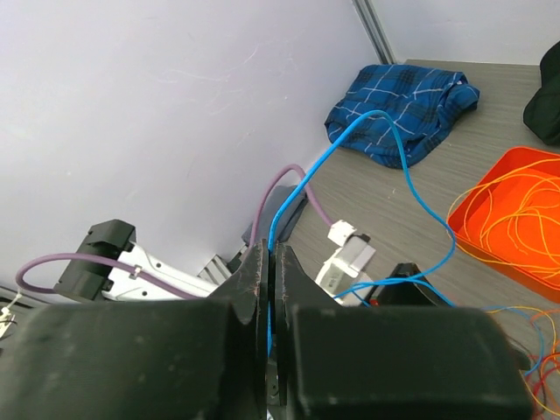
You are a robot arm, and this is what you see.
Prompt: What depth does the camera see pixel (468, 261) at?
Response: About 54.9 centimeters.

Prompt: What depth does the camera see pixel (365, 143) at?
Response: About 77.4 centimeters.

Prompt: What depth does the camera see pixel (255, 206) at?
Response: About 93.4 centimeters.

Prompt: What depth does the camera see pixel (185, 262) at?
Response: About 88.5 centimeters.

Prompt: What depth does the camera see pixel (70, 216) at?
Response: About 69.9 centimeters.

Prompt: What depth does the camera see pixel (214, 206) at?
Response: About 86.7 centimeters.

